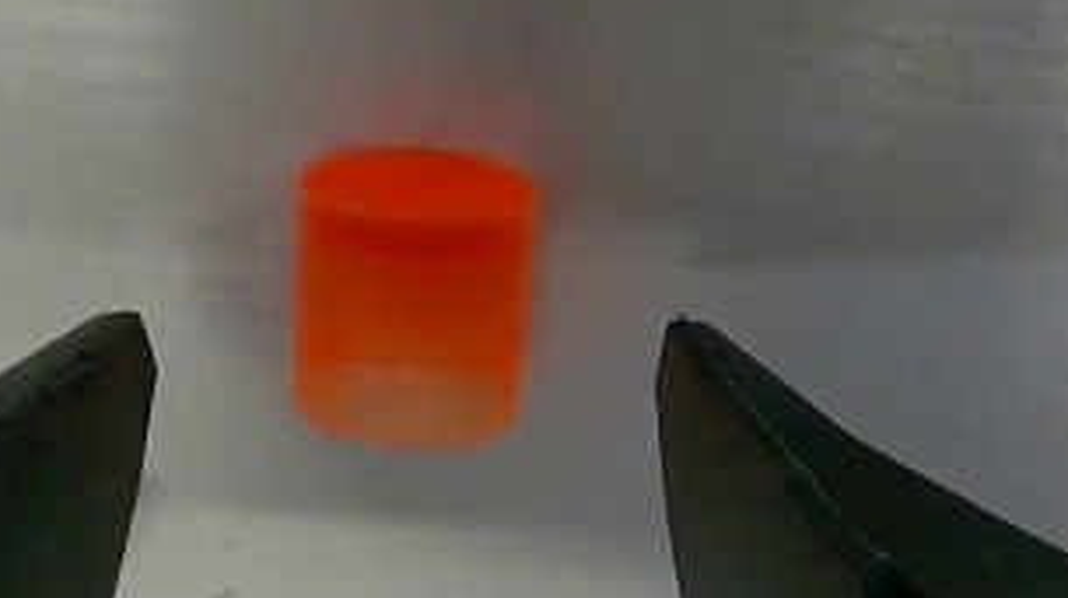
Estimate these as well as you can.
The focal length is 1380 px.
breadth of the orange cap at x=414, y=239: 25mm
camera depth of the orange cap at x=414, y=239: 146mm
